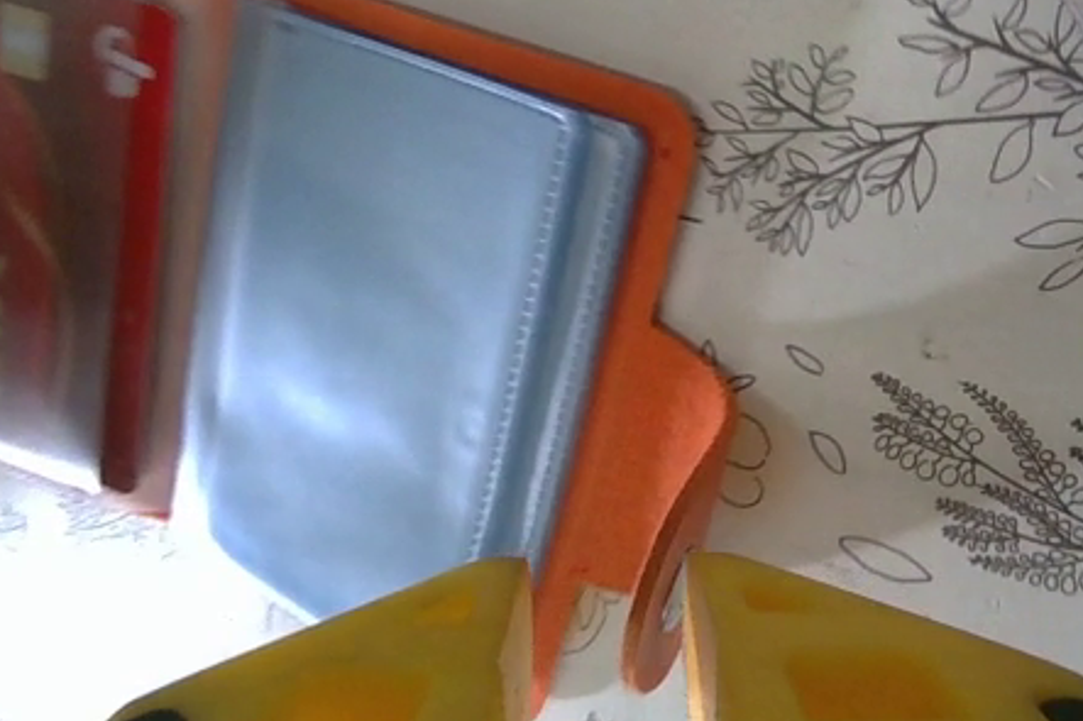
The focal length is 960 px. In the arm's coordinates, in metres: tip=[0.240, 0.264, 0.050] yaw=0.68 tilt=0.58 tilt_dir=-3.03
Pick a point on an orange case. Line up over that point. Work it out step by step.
Orange case: pixel (641, 497)
Going straight down, the gripper lands at: (743, 472)
Error right in the picture ~ -0.014 m
Error up in the picture ~ -0.005 m
Picture right, in the arm's axes = (cos(yaw), sin(yaw)) = (cos(0.68), sin(0.68)) = (0.778, 0.629)
Picture up, in the arm's axes = (-sin(yaw), cos(yaw)) = (-0.629, 0.778)
Move = error right * picture right + error up * picture up = -0.014 * (0.778, 0.629) + (-0.005) * (-0.629, 0.778) = (-0.008, -0.013) m
New position = tip + move = (0.240, 0.264) + (-0.008, -0.013) = (0.232, 0.251) m
Distance to move = sqrt((-0.008)**2 + (-0.013)**2) = 0.015 m
Lined up already (within 0.02 m)? 0.015 < 0.02, so yes
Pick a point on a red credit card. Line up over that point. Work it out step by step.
Red credit card: pixel (20, 123)
Going straight down, the gripper lands at: (743, 472)
Error right in the picture ~ -0.115 m
Error up in the picture ~ 0.048 m
Picture right, in the arm's axes = (cos(yaw), sin(yaw)) = (cos(0.68), sin(0.68)) = (0.778, 0.629)
Picture up, in the arm's axes = (-sin(yaw), cos(yaw)) = (-0.629, 0.778)
Move = error right * picture right + error up * picture up = -0.115 * (0.778, 0.629) + 0.048 * (-0.629, 0.778) = (-0.120, -0.035) m
New position = tip + move = (0.240, 0.264) + (-0.120, -0.035) = (0.120, 0.229) m
Distance to move = sqrt((-0.120)**2 + (-0.035)**2) = 0.125 m
Lined up already (within 0.02 m)? 0.125 >= 0.02, so no
